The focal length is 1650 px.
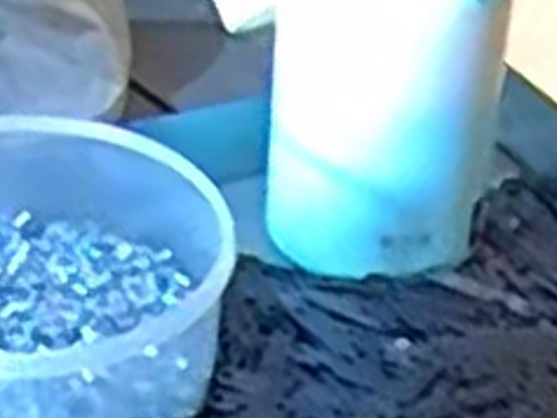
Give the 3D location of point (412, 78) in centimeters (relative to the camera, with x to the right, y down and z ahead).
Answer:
(5.0, -4.9, 62.0)

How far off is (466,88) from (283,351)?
4.79 inches

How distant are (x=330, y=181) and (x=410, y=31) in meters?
0.077

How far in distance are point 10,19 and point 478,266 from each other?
5.753 feet

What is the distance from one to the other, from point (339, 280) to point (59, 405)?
5.71 inches

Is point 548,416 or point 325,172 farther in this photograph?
point 325,172

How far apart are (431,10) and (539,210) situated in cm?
15.1

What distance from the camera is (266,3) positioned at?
647 mm

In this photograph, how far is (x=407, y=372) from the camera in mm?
596

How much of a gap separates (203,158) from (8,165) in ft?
0.359

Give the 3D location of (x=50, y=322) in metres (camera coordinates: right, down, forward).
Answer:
(-0.082, 0.041, 0.597)

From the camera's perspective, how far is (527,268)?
674mm

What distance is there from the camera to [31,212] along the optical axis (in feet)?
2.132

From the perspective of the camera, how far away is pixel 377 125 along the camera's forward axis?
63.3 cm

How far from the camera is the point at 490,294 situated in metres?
0.653

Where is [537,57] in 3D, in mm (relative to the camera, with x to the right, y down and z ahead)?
(314, -184, 2008)

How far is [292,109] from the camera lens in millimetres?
654

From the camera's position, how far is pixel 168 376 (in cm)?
57.6

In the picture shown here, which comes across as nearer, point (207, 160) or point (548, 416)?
point (548, 416)

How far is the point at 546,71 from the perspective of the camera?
200.6 cm
